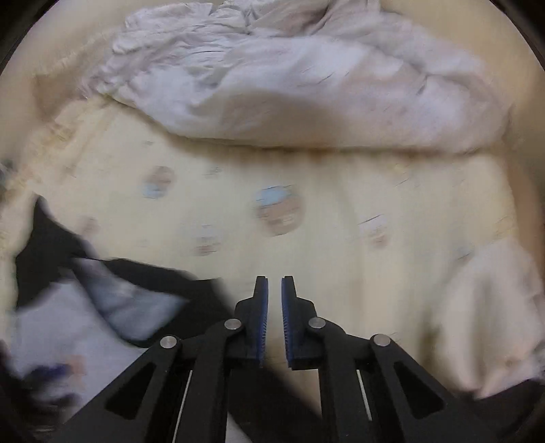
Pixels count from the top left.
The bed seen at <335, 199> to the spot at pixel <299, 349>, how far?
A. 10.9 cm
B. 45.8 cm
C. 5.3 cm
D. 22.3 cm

D.

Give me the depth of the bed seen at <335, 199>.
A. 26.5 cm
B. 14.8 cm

A.

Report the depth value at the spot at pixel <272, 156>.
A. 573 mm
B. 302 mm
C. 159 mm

B.

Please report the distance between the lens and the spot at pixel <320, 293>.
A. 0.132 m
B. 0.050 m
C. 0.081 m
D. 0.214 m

D.

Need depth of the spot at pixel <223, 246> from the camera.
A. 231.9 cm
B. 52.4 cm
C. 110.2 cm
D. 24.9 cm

D.

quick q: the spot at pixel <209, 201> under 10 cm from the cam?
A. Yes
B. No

B.

